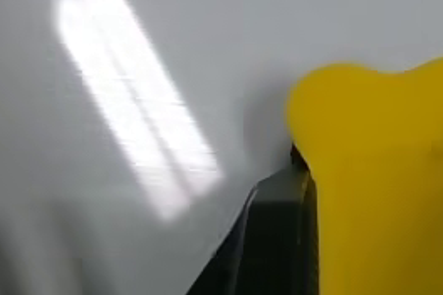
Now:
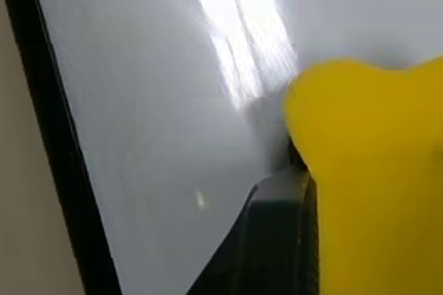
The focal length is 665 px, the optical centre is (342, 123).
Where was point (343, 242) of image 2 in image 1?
moved
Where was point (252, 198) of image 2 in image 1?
on the gripper
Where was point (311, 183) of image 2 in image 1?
on the gripper
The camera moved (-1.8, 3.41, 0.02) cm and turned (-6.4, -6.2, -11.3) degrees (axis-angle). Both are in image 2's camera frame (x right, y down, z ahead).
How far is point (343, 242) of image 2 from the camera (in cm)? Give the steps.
Same point in image 1: it moved, so can't triangulate
Depth by eye ≈ 8.9 cm
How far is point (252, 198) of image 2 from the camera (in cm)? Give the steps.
Same point in image 1: it moves with the camera, so can't triangulate
Depth by eye ≈ 8.4 cm
